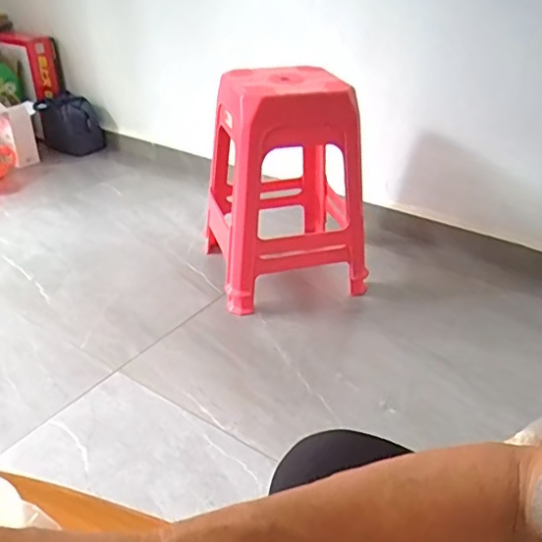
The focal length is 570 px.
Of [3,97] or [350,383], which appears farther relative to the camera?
[3,97]

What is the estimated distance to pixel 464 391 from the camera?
116.4 centimetres

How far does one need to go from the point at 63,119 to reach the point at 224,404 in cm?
174.7

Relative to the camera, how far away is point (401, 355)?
1265 mm

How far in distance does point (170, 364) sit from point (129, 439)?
0.22m

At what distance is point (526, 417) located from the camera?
1.10 meters

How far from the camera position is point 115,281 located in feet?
4.89

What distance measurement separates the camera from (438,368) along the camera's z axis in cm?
122.2

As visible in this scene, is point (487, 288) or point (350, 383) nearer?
point (350, 383)

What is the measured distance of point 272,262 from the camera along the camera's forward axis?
52.82 inches

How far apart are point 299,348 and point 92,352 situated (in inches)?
18.02

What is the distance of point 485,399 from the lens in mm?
1147

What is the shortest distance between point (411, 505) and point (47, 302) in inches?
50.08

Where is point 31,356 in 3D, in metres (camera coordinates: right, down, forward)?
(-0.523, 0.188, 1.242)

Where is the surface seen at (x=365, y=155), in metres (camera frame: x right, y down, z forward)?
(0.359, -0.437, 2.151)

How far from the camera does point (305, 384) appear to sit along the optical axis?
117.1cm

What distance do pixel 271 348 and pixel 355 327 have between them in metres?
0.22

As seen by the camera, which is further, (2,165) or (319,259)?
(2,165)

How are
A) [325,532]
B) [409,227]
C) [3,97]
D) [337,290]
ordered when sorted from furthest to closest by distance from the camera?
[3,97]
[409,227]
[337,290]
[325,532]

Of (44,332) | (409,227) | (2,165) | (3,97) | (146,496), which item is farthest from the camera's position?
(3,97)

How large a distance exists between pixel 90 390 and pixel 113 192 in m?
1.07

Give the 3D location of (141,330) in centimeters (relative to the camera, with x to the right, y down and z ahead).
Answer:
(-30.0, 13.8, 132.1)

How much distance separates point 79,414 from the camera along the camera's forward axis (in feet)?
3.57
